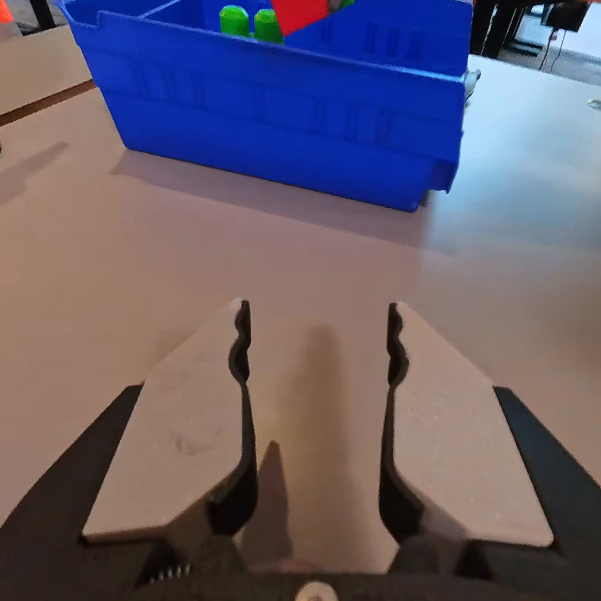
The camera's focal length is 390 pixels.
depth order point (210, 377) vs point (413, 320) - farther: point (413, 320)
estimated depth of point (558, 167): 15.5 inches
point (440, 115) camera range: 10.2 inches
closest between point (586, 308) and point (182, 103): point (586, 308)
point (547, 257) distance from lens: 11.6 inches
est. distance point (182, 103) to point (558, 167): 14.2 inches
